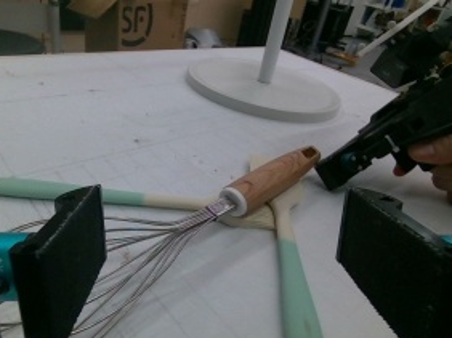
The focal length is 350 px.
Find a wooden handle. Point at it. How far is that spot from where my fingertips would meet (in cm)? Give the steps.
Where the fingertips would meet: pixel (218, 214), depth ≈ 11.4 cm
Wooden handle: pixel (260, 185), depth ≈ 22.9 cm
Ahead = object depth - fingertip depth = 22.9 - 11.4 = 11.5 cm
Right of the fingertips ≈ 3.7 cm
Down from the fingertips ≈ -1.2 cm
Distance = sqrt(ahead^2 + right^2 + down^2) = sqrt(11.5^2 + 3.7^2 + (-1.2)^2) = 12.1 cm
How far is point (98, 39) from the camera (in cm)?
181.5
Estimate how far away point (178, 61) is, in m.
0.52
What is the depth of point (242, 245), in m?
0.22
